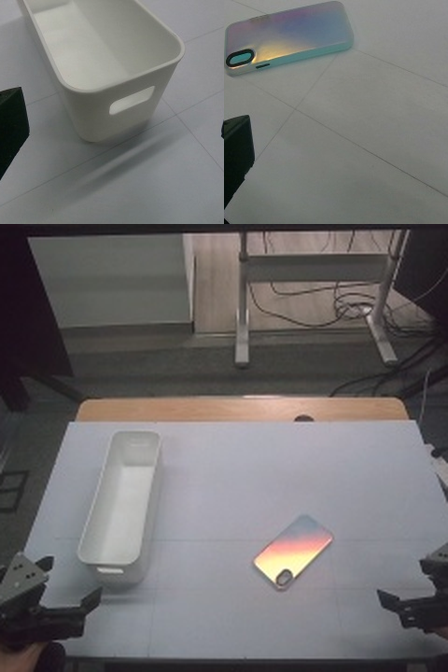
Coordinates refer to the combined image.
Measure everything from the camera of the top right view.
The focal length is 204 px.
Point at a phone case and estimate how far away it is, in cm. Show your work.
Location: (290, 35)
Opposite edges: (224, 51), (349, 22)
Apparent size = √((349 - 224)² + (51 - 22)²) = 128 px
True size ≈ 14.9 cm
Depth = focal length × true size / apparent size = 204 × 14.9 / 128 = 23.7 cm
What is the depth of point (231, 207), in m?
0.168
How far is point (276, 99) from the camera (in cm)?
20.8
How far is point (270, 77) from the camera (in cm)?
22.2
